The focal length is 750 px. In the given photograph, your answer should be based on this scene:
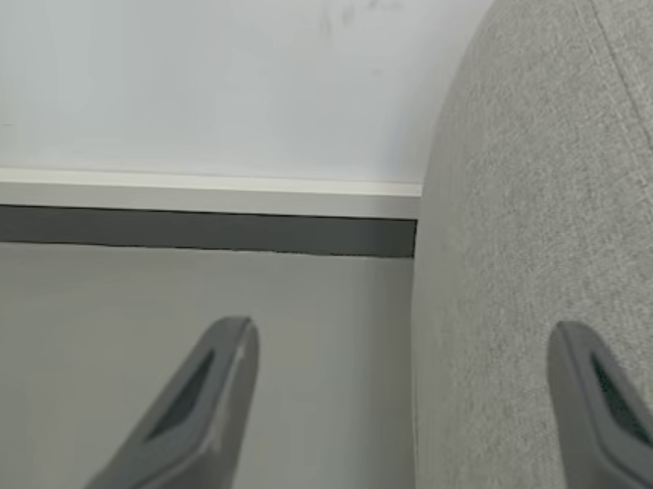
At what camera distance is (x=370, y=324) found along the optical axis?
0.553m

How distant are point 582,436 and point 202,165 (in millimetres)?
498

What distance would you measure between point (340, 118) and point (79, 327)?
23.9 cm

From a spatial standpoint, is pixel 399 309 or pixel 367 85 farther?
pixel 399 309

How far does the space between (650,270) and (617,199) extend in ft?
0.084

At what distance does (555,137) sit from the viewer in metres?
0.205

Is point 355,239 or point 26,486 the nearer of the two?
point 26,486

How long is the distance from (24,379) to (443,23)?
0.361m

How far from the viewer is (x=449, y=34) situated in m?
0.471

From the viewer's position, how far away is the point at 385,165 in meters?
0.545

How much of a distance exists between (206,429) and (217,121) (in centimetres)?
45.9

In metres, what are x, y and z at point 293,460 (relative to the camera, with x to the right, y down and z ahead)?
(-0.022, 0.139, 0.472)

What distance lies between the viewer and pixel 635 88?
7.47 inches

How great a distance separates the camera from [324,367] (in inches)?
20.63

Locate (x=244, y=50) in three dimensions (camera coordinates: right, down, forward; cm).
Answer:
(-5.1, -12.4, 49.1)

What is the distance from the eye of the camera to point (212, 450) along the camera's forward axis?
8.7 cm

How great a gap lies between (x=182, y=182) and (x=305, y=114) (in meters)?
0.107

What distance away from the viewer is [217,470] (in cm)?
8.7

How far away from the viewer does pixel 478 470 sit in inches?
7.23

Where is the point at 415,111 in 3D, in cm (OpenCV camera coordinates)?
(6.1, -9.1, 51.0)
